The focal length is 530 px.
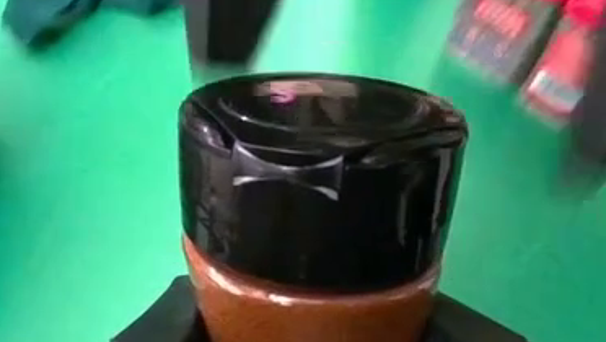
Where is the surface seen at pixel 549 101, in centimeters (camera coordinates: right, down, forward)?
(16.4, -4.6, 37.6)

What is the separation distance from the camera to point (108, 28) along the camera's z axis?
42.2cm

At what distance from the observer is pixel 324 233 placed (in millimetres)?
68

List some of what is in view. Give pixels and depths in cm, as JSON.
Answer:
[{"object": "dark round jar", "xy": [321, 258], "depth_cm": 6.9}]

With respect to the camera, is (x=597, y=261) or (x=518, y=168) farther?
(x=518, y=168)

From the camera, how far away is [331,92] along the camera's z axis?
88mm

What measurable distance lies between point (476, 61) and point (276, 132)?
36.5cm

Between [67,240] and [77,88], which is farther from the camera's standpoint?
[77,88]

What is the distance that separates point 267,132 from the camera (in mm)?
70

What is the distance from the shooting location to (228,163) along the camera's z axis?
0.068 meters

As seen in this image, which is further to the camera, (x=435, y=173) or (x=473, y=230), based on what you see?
(x=473, y=230)

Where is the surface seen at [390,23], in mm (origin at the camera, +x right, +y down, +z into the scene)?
(67, -116, 435)

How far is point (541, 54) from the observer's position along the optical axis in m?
0.365

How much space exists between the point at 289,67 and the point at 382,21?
0.088 metres

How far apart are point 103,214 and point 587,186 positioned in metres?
0.312

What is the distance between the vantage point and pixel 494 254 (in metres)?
0.327

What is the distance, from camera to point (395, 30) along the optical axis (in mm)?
432

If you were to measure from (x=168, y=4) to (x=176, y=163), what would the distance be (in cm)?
15.8
